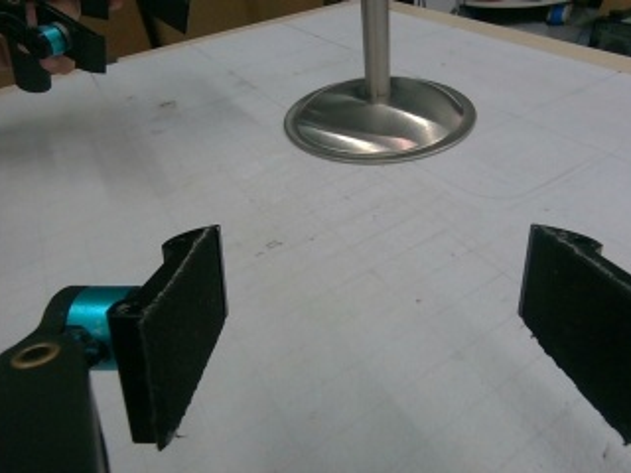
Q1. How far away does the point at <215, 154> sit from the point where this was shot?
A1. 321 millimetres

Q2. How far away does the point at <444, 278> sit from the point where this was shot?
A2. 203 millimetres

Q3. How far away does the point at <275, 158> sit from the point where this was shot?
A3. 306 millimetres

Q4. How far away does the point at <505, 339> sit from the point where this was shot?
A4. 174 millimetres

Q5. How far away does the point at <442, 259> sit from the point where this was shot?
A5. 212 millimetres

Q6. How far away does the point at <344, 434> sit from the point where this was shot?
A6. 153 millimetres

